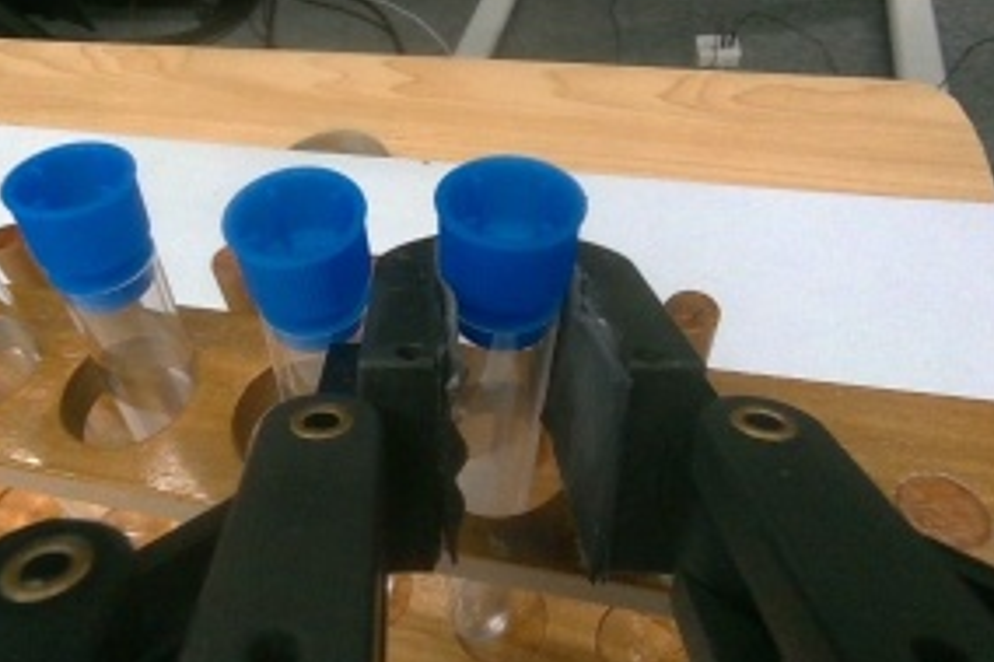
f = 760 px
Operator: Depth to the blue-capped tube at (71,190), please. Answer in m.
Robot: 0.096 m
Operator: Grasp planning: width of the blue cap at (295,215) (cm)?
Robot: 1.2 cm
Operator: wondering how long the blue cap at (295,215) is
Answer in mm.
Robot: 18 mm
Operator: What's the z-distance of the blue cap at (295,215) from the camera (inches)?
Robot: 3.0 in
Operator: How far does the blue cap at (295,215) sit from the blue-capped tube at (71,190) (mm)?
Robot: 37 mm
